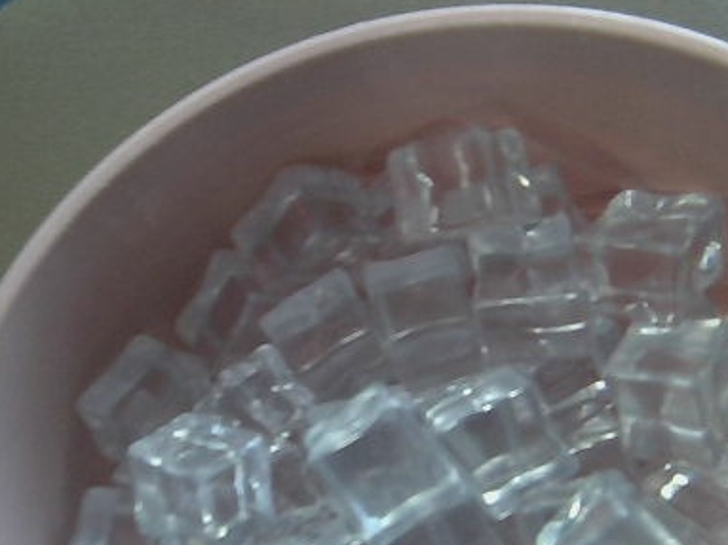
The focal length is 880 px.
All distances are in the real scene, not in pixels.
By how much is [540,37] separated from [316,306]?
0.239 feet

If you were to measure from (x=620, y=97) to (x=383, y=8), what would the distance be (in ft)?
0.322

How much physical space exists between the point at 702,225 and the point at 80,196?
127 mm

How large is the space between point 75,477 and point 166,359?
0.110 feet

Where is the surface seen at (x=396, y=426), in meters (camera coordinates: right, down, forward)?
(0.007, 0.033, 0.187)

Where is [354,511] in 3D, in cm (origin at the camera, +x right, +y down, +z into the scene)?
(-0.2, 5.1, 18.4)

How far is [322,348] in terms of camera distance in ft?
0.632

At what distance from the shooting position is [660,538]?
0.169 m

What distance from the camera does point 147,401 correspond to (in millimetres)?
195

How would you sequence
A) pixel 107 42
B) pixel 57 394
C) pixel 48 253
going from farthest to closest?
1. pixel 107 42
2. pixel 57 394
3. pixel 48 253

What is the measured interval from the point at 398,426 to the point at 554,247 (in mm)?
50

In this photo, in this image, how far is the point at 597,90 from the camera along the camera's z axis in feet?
0.563

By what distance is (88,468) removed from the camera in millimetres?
194

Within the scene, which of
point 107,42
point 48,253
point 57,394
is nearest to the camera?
point 48,253

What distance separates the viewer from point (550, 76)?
0.556ft

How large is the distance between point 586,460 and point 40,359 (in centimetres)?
11.6

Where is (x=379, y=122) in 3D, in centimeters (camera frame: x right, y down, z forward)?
(0.3, -3.0, 18.1)

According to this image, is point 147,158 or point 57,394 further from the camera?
point 57,394

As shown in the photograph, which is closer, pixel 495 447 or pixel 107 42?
pixel 495 447

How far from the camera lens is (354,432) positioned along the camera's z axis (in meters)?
0.186

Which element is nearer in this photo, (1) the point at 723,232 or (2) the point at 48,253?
(2) the point at 48,253

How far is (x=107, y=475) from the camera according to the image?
0.637 ft

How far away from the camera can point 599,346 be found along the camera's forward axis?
0.193 meters
